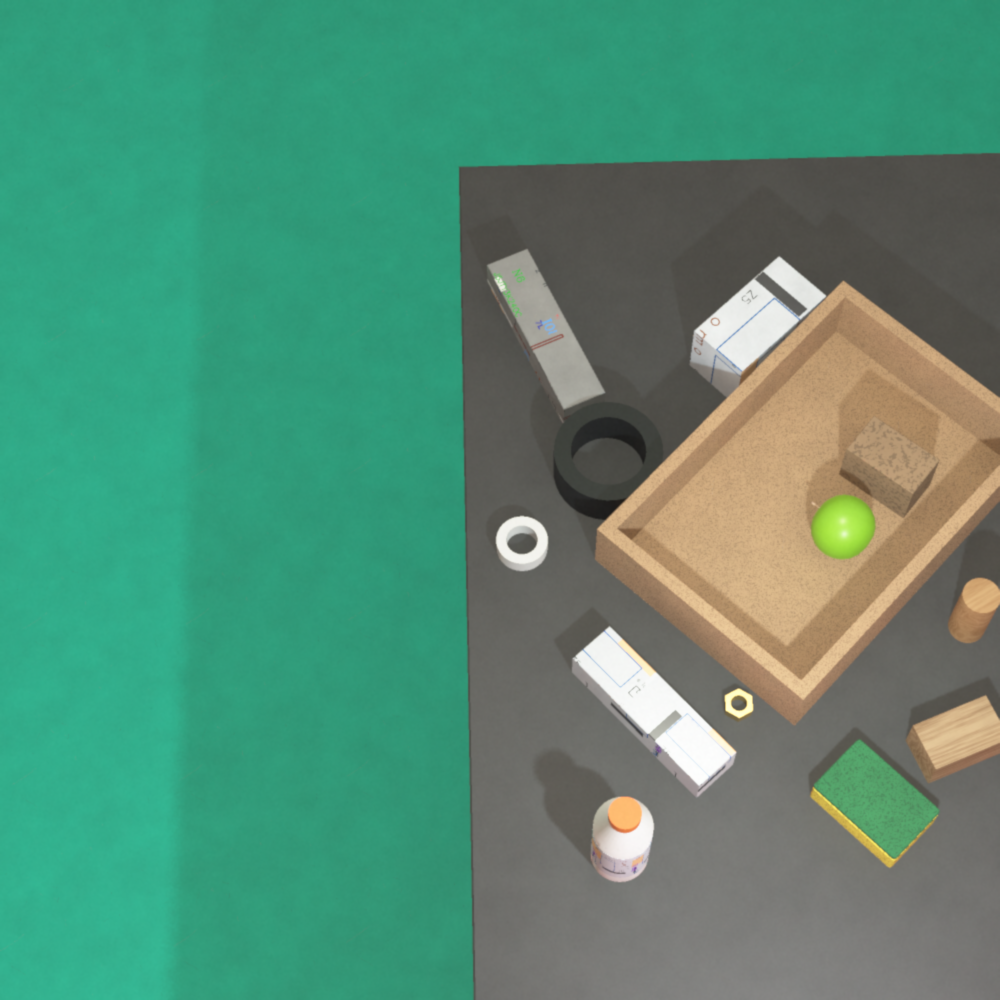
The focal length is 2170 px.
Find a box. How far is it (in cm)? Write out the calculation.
Location: (653, 711)
Endpoints: (588, 646), (718, 777)
Span in pixels = sqrt((718 - 588)^2 + (777 - 646)^2) = 185 px
Actual span ≈ 17.8 cm
Distance = focal length * actual span / span in pixels = 2170 * 17.8 / 185 = 208.8 cm
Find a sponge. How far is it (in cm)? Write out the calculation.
Location: (874, 803)
Endpoints: (833, 765), (916, 840)
Span in pixels = sqrt((916 - 833)^2 + (840 - 765)^2) = 112 px
Actual span ≈ 10.3 cm
Distance = focal length * actual span / span in pixels = 2170 * 10.3 / 112 = 199.6 cm
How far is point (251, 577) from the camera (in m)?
2.89
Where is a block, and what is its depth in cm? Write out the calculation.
Location: (955, 739)
Endpoints: (945, 712), (967, 766)
Span in pixels = sqrt((967 - 945)^2 + (766 - 712)^2) = 58 px
Actual span ≈ 5.6 cm
Distance = focal length * actual span / span in pixels = 2170 * 5.6 / 58 = 209.5 cm
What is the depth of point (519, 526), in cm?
218.3
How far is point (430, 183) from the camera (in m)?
3.15
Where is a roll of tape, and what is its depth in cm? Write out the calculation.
Location: (600, 427)
Endpoints: (561, 494), (642, 413)
Span in pixels = sqrt((642 - 561)^2 + (494 - 413)^2) = 115 px
Actual span ≈ 11.7 cm
Distance = focal length * actual span / span in pixels = 2170 * 11.7 / 115 = 220.8 cm
